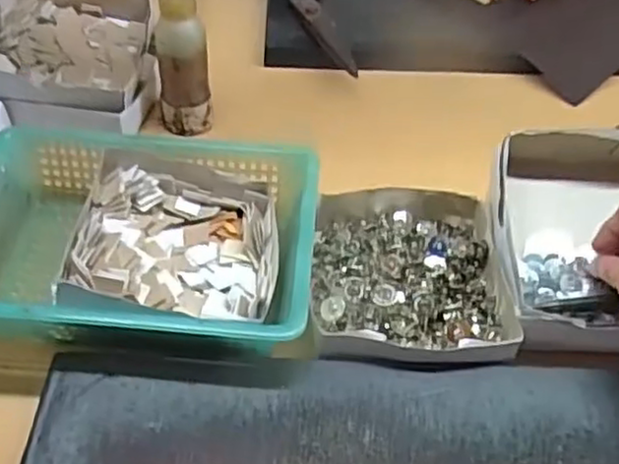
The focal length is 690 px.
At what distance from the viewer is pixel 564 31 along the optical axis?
700mm

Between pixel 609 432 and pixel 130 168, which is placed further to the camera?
pixel 130 168

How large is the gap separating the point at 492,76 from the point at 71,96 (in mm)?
385

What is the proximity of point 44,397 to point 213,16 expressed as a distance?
419mm

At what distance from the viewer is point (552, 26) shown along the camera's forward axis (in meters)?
0.706

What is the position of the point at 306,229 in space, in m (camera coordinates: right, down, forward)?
(-0.002, -0.002, 0.464)

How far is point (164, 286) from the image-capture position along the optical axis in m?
0.447

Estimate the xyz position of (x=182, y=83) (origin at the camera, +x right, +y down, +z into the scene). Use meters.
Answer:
(-0.106, -0.124, 0.572)

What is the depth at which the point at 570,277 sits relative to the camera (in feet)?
1.640

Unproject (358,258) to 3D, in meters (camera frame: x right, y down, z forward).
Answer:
(0.035, 0.019, 0.499)

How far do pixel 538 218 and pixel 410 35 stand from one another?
0.266 meters

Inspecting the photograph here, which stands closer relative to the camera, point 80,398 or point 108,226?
point 80,398

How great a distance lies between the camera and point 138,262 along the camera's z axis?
1.480 feet

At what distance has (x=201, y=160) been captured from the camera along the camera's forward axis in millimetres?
518

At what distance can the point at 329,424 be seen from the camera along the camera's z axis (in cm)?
41.1

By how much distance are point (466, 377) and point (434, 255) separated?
0.104 meters

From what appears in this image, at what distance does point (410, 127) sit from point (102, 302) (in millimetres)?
370

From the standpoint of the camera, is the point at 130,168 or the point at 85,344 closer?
the point at 85,344

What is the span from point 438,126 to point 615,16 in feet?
0.752

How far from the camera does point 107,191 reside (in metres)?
0.492

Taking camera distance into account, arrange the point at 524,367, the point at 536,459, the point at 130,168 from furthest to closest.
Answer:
the point at 130,168
the point at 524,367
the point at 536,459

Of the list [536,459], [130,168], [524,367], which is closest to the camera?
[536,459]

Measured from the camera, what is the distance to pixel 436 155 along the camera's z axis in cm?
67.7
